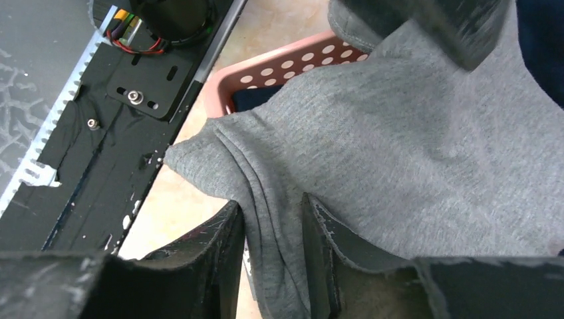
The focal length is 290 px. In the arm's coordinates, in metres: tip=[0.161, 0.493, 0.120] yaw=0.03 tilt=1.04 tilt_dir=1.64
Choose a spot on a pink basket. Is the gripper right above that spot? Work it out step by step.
Pink basket: pixel (320, 50)
Spot straight below the gripper: (274, 201)
Offset right in the image ≈ 0.028 m
Offset up in the image ≈ 0.102 m
Image right, in the arm's axes = (cos(yaw), sin(yaw)) = (cos(0.03), sin(0.03)) = (1.000, 0.030)
Image up, in the arm's axes = (-sin(yaw), cos(yaw)) = (-0.030, 1.000)
Move = offset right × image right + offset up × image up = 0.028 × (1.000, 0.030) + 0.102 × (-0.030, 1.000) = (0.025, 0.103) m
New position = tip + move = (0.161, 0.493) + (0.025, 0.103) = (0.186, 0.596) m
Length of the move = √(0.025² + 0.103²) = 0.106 m
Lined up (within 0.02 m)? 0.106 ≥ 0.02, so no
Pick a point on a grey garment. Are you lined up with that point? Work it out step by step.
Grey garment: pixel (418, 142)
Spot straight below the gripper: (274, 201)
Offset right in the image ≈ 0.074 m
Offset up in the image ≈ 0.029 m
Image right, in the arm's axes = (cos(yaw), sin(yaw)) = (cos(0.03), sin(0.03)) = (1.000, 0.030)
Image up, in the arm's axes = (-sin(yaw), cos(yaw)) = (-0.030, 1.000)
Move = offset right × image right + offset up × image up = 0.074 × (1.000, 0.030) + 0.029 × (-0.030, 1.000) = (0.073, 0.031) m
New position = tip + move = (0.161, 0.493) + (0.073, 0.031) = (0.234, 0.524) m
Length of the move = √(0.073² + 0.031²) = 0.079 m
Lined up (within 0.02 m)? 0.079 ≥ 0.02, so no
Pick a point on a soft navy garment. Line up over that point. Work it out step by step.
Soft navy garment: pixel (535, 16)
Spot straight below the gripper: (274, 201)
Offset right in the image ≈ 0.177 m
Offset up in the image ≈ 0.127 m
Image right, in the arm's axes = (cos(yaw), sin(yaw)) = (cos(0.03), sin(0.03)) = (1.000, 0.030)
Image up, in the arm's axes = (-sin(yaw), cos(yaw)) = (-0.030, 1.000)
Move = offset right × image right + offset up × image up = 0.177 × (1.000, 0.030) + 0.127 × (-0.030, 1.000) = (0.173, 0.132) m
New position = tip + move = (0.161, 0.493) + (0.173, 0.132) = (0.334, 0.625) m
Length of the move = √(0.173² + 0.132²) = 0.218 m
Lined up to begin with (within 0.02 m)? 0.218 ≥ 0.02, so no
